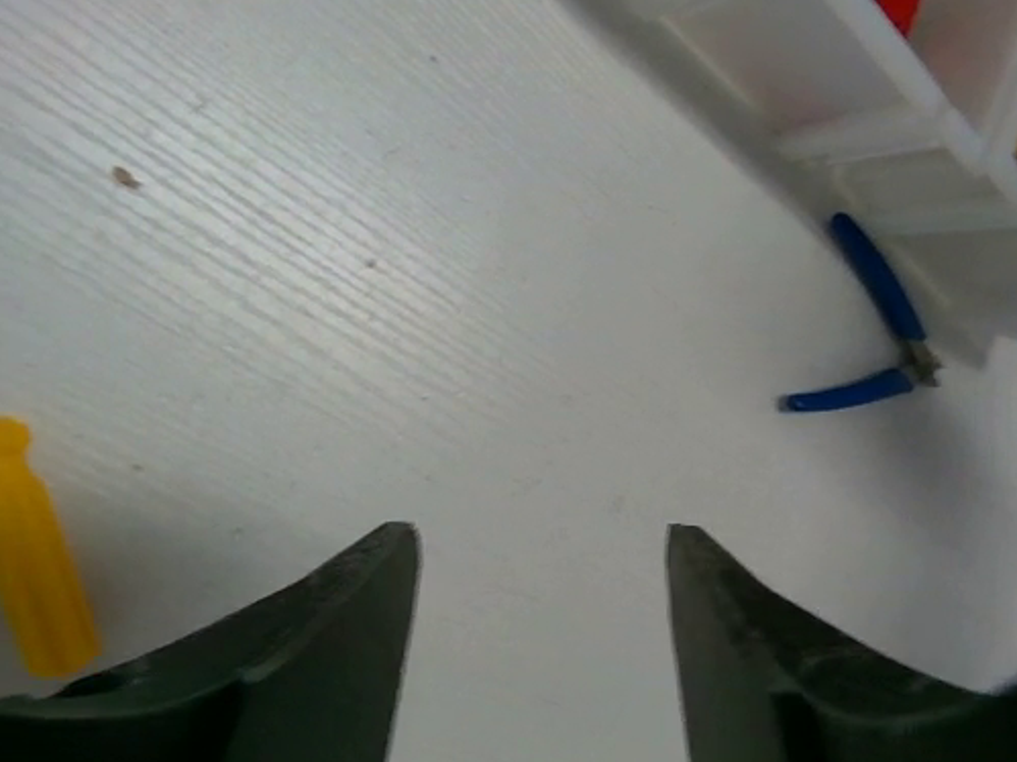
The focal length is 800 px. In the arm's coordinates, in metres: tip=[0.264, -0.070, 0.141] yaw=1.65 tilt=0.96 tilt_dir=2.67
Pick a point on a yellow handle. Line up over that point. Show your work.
Yellow handle: at (19, 534)
Where the gripper would land: (313, 470)
Gap right in the image ≈ -0.079 m
Gap up in the image ≈ -0.009 m
Image right, in the arm's axes = (cos(yaw), sin(yaw)) = (cos(1.65), sin(1.65)) = (-0.079, 0.997)
Image up, in the arm's axes = (-sin(yaw), cos(yaw)) = (-0.997, -0.079)
Move = gap right × image right + gap up × image up = -0.079 × (-0.079, 0.997) + (-0.009) × (-0.997, -0.079) = (0.015, -0.078) m
Goal = tip + move = (0.264, -0.070) + (0.015, -0.078) = (0.279, -0.148) m
Distance to move = √(0.015² + (-0.078)²) = 0.079 m
Lined up before moving (within 0.02 m)? 0.079 ≥ 0.02, so no
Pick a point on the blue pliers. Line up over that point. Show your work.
Blue pliers: at (920, 363)
Where the gripper would land: (313, 470)
Gap right in the image ≈ 0.304 m
Gap up in the image ≈ 0.033 m
Image right, in the arm's axes = (cos(yaw), sin(yaw)) = (cos(1.65), sin(1.65)) = (-0.079, 0.997)
Image up, in the arm's axes = (-sin(yaw), cos(yaw)) = (-0.997, -0.079)
Move = gap right × image right + gap up × image up = 0.304 × (-0.079, 0.997) + 0.033 × (-0.997, -0.079) = (-0.057, 0.300) m
Goal = tip + move = (0.264, -0.070) + (-0.057, 0.300) = (0.207, 0.230) m
Distance to move = √((-0.057)² + 0.300²) = 0.305 m
Lined up before moving (within 0.02 m)? 0.305 ≥ 0.02, so no
